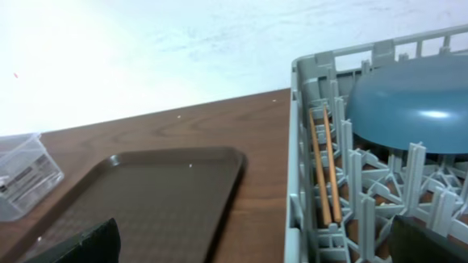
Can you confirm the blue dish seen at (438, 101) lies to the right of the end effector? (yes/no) Yes
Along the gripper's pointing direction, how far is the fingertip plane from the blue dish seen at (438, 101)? 0.166 metres
